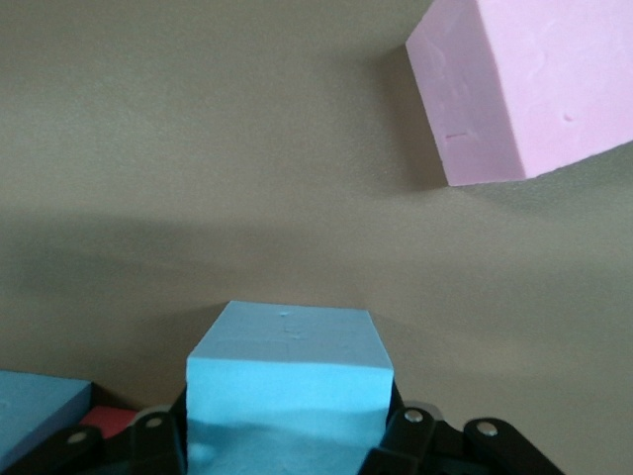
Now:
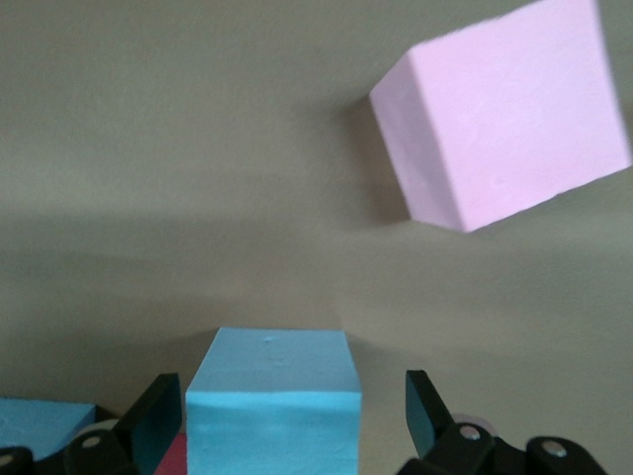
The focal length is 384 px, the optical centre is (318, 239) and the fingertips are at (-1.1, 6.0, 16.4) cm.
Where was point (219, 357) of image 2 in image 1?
[228, 327]
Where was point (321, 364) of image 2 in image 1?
[344, 339]
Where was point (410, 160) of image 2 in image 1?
[453, 111]
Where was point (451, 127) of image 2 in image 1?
[512, 51]
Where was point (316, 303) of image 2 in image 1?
[339, 277]
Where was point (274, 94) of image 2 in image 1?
[300, 41]
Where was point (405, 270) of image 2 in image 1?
[439, 244]
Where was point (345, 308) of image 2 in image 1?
[371, 285]
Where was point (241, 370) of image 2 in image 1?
[253, 340]
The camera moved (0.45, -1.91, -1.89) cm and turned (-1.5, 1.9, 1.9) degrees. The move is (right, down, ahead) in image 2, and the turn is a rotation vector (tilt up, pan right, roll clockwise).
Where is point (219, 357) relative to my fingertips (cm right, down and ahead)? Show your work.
Same point in image 1: (228, 327)
Lens distortion: small
With the camera's turn undone = (228, 327) rotated by (1.5, -1.9, -1.9) degrees = (218, 320)
Shift in y = 320 - 357 = -37 px
Pixels from centre = 320 - 239 = 81 px
Depth = (focal length · move down - pixels from centre · move ahead) / shift = (384 · (-1.91) - 81 · (-1.89)) / (-37) = (-733.44 - (-153.09)) / (-37) = -580.35 / (-37) = 15.7 cm
Right of the camera = (x - centre x) · depth / focal length = (219 - 318) · 15.7 / 384 = -4.0 cm
Down from the camera = (y - centre y) · depth / focal length = (357 - 239) · 15.7 / 384 = 4.8 cm
Offset = (right, down, depth) - fingertips = (-4.0, 4.8, 15.7) - (-1.1, 6.0, 16.4) = (-2.9, -1.2, -0.7) cm
Would closing now pinch that exact spot? maybe
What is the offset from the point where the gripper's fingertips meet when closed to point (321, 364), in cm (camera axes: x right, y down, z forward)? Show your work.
Same point in image 1: (344, 339)
Lens distortion: small
With the camera's turn undone = (344, 339) rotated by (1.5, -1.9, -1.9) degrees = (334, 327)
Shift in y = 327 - 364 = -37 px
Pixels from centre = 327 - 239 = 88 px
Depth = (focal length · move down - pixels from centre · move ahead) / shift = (384 · (-1.91) - 88 · (-1.89)) / (-37) = (-733.44 - (-166.32)) / (-37) = -567.12 / (-37) = 15.3 cm
Right of the camera = (x - centre x) · depth / focal length = (321 - 318) · 15.3 / 384 = 0.1 cm
Down from the camera = (y - centre y) · depth / focal length = (364 - 239) · 15.3 / 384 = 5.0 cm
Offset = (right, down, depth) - fingertips = (0.1, 5.0, 15.3) - (-1.1, 6.0, 16.4) = (1.2, -1.0, -1.1) cm
Would closing now pinch that exact spot? maybe
